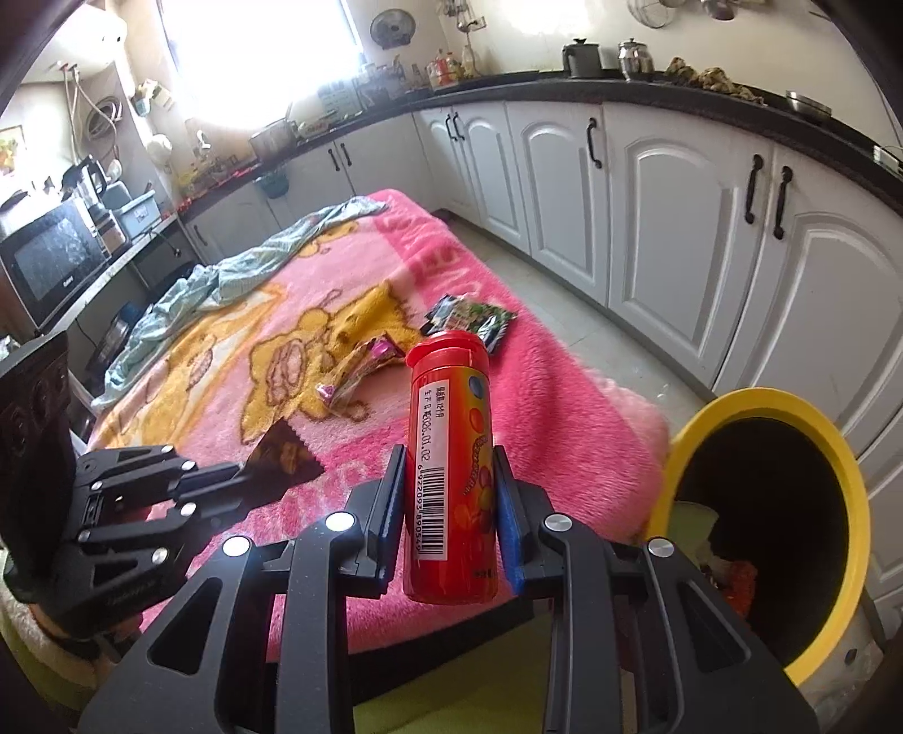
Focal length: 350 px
Question: From where this photo was taken, how far away is the red candy tube seen at (452,475)? [centimeters]
Answer: approximately 10cm

Question: Any idea how wide the red candy tube seen at (452,475) is? [centimeters]
Answer: approximately 3cm

